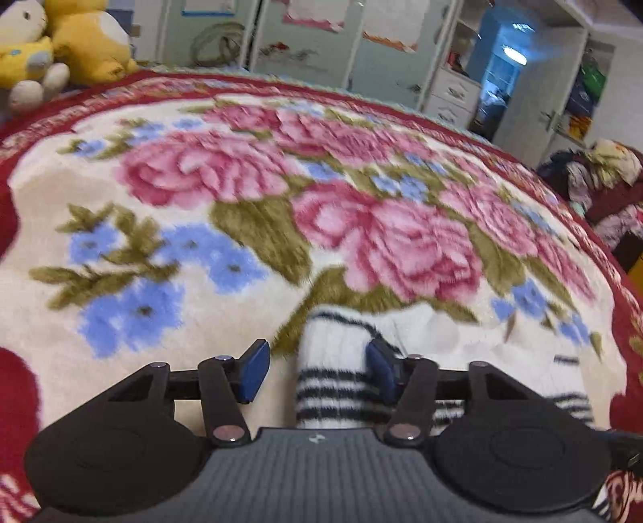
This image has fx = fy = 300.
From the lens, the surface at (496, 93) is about 2.794 meters away.
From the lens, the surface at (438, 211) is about 0.402 meters away.
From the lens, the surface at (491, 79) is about 2.755 meters away.
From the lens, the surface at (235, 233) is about 0.262 meters away.
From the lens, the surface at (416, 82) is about 1.828 meters away.
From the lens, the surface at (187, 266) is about 0.219 meters away.
